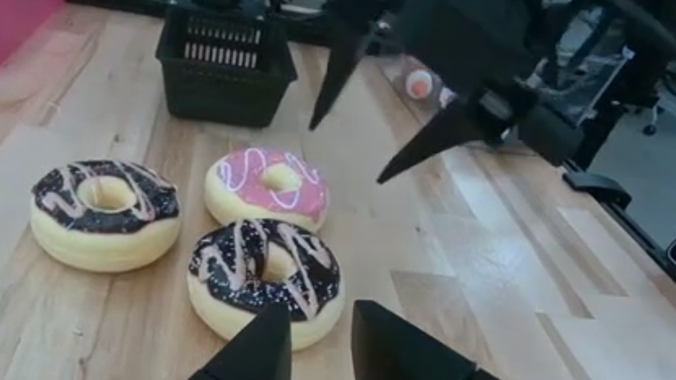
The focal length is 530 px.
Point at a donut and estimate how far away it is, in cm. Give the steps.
Position in the image: (106, 211)
Endpoints: (31, 216), (179, 216)
Apparent size = 179 - 31 = 148 px
Actual size ≈ 7.7 cm
Distance = focal length * actual size / apparent size = 530 * 7.7 / 148 = 27.6 cm
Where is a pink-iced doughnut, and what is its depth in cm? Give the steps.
Position in the image: (263, 185)
Endpoints: (205, 183), (329, 193)
Apparent size = sqrt((329 - 205)^2 + (193 - 183)^2) = 124 px
Actual size ≈ 7.9 cm
Distance = focal length * actual size / apparent size = 530 * 7.9 / 124 = 33.8 cm
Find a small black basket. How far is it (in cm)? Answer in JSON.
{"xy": [227, 43], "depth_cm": 54.7}
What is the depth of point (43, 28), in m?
0.556
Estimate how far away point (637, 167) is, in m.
2.903
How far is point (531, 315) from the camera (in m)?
0.328
